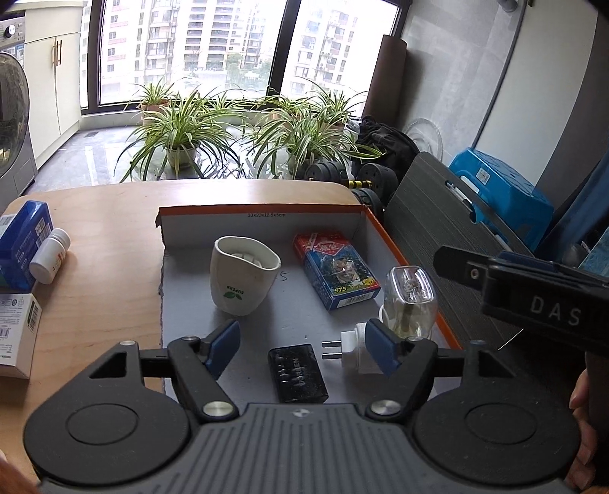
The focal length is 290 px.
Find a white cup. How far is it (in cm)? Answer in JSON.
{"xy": [244, 281], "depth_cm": 21.3}
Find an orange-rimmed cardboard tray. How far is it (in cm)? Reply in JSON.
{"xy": [263, 211], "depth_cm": 29.0}
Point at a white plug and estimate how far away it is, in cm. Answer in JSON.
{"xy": [409, 304], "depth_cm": 17.1}
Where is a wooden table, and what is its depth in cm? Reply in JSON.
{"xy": [114, 236], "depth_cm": 27.7}
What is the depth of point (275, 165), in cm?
116.3
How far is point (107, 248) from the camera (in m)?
0.262
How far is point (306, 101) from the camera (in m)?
1.426
